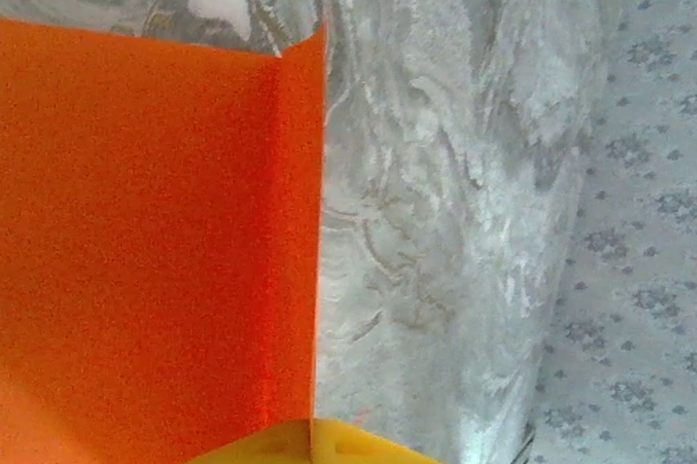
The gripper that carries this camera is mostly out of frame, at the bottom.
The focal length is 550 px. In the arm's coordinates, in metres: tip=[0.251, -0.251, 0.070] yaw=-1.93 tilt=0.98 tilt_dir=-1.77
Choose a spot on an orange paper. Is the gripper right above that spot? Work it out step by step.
Orange paper: pixel (97, 198)
Going straight down, the gripper lands at: (125, 368)
Error right in the image ≈ -0.001 m
Error up in the image ≈ 0.038 m
Image right, in the arm's axes = (cos(yaw), sin(yaw)) = (cos(-1.93), sin(-1.93)) = (-0.352, -0.936)
Image up, in the arm's axes = (-sin(yaw), cos(yaw)) = (0.936, -0.352)
Move = error right × image right + error up × image up = -0.001 × (-0.352, -0.936) + 0.038 × (0.936, -0.352) = (0.036, -0.012) m
New position = tip + move = (0.251, -0.251) + (0.036, -0.012) = (0.287, -0.263) m
Length of the move = √(0.036² + (-0.012)²) = 0.038 m
Lined up (within 0.02 m)? 0.038 ≥ 0.02, so no
